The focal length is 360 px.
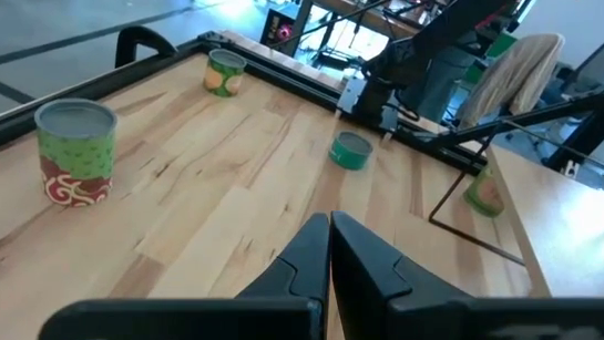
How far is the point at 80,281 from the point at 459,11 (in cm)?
57.8

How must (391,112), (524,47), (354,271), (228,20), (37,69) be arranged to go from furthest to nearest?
(228,20) > (524,47) > (37,69) > (391,112) > (354,271)

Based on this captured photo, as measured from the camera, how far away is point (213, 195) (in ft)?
1.41

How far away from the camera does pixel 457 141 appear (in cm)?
70.0

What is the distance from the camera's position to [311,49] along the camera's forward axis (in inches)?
122.12

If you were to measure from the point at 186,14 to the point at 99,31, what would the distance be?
1048 mm

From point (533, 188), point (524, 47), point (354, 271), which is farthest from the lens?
point (524, 47)

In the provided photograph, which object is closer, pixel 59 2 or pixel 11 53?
pixel 11 53

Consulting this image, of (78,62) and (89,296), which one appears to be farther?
(78,62)

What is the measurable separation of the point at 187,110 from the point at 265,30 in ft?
8.03

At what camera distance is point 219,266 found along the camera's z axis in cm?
35.6

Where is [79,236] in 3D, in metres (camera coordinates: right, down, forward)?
(-0.207, 0.062, 0.327)

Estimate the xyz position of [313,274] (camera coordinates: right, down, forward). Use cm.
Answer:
(0.2, 1.9, 6.7)

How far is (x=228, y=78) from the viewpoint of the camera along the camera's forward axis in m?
0.60

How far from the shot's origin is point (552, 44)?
2467mm

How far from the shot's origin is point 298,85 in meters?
0.73

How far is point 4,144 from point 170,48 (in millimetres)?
324

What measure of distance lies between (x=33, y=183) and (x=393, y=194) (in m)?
0.47

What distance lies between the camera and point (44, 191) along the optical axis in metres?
0.34

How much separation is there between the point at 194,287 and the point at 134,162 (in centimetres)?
18.2

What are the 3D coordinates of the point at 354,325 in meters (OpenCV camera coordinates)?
(0.011, 0.034, 0.079)

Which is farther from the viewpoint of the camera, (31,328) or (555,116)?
(555,116)

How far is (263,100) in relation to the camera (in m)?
0.66
